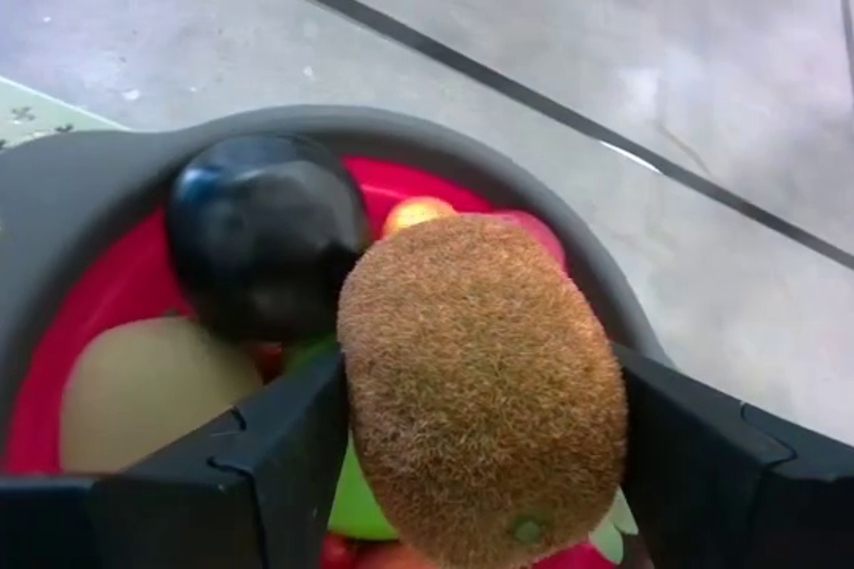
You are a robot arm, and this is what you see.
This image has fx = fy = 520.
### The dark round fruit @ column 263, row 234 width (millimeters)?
49

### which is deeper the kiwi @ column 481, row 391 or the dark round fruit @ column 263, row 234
dark round fruit

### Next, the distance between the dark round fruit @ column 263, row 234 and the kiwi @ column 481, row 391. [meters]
0.072

